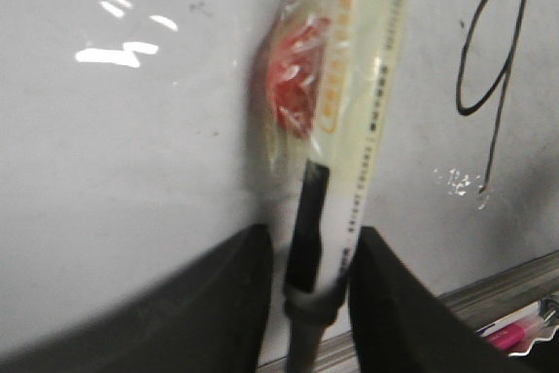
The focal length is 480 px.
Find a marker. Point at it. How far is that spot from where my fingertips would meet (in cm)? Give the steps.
Where the fingertips would meet: at (309, 260), depth ≈ 11.6 cm
Marker: at (367, 12), depth ≈ 10.0 cm
Ahead = object depth - fingertip depth = 10.0 - 11.6 = -1.6 cm
Right of the fingertips ≈ 1.2 cm
Down from the fingertips ≈ -5.6 cm
Straight-line distance = √(ahead² + right² + down²) = √((-1.6)² + 1.2² + (-5.6)²) = 5.9 cm
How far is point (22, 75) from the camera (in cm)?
8.9
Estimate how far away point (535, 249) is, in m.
0.227
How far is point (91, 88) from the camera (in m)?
0.096
